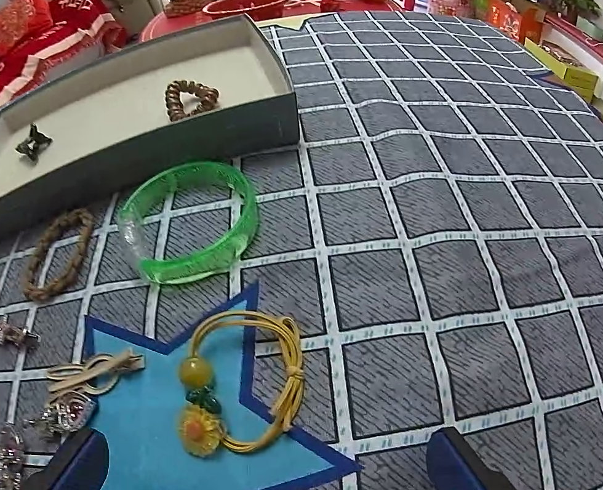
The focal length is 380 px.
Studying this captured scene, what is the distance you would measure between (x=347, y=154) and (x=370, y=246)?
72 millimetres

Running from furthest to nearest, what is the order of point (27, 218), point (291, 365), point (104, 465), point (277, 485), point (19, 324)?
point (27, 218) > point (19, 324) > point (291, 365) > point (277, 485) > point (104, 465)

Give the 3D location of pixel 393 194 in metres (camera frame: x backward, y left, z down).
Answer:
(-0.196, -0.048, -0.028)

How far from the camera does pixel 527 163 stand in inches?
8.33

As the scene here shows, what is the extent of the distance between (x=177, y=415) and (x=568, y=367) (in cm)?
16.6

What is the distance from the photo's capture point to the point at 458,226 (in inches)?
6.98

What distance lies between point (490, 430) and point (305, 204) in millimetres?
135

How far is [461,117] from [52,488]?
0.292m

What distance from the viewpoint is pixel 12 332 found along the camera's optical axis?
155 mm

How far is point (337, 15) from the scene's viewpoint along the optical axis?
41.0 centimetres

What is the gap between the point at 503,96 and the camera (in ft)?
0.879

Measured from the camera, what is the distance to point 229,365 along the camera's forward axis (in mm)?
141

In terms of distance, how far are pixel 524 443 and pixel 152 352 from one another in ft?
0.515

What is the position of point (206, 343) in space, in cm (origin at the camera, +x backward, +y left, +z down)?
(-14.8, 3.9, 4.0)

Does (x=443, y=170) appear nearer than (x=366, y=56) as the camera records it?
Yes

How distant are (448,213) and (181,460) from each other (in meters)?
0.166

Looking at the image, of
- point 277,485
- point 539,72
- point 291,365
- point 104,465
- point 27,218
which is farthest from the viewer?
point 539,72

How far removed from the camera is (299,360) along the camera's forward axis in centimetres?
13.7

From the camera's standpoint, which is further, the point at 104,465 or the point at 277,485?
the point at 277,485

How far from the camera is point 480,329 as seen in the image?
0.143 metres

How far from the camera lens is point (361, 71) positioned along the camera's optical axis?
29.5 centimetres

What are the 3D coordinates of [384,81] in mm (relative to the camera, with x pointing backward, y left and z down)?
(-281, -67, -134)

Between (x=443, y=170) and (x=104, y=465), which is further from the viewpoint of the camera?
(x=443, y=170)
